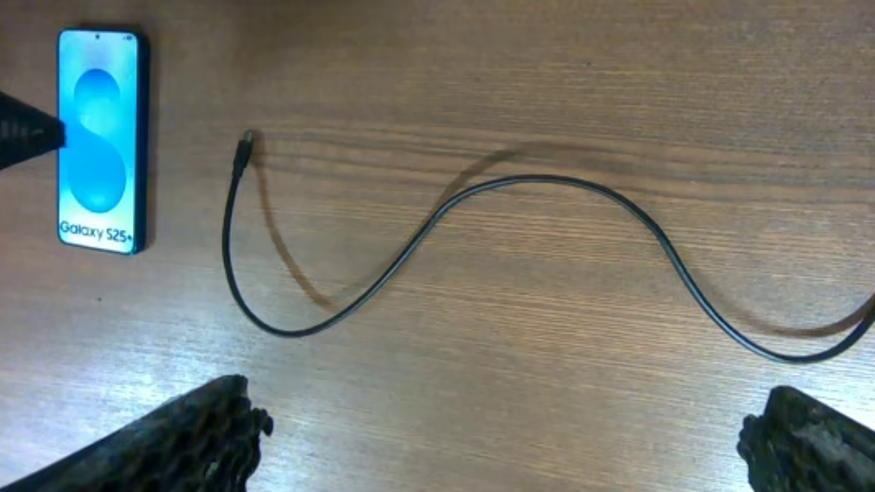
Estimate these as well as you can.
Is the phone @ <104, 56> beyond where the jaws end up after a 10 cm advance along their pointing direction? yes
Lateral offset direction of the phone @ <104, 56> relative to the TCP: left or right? left
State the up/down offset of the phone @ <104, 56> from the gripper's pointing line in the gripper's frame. 1.6 cm up
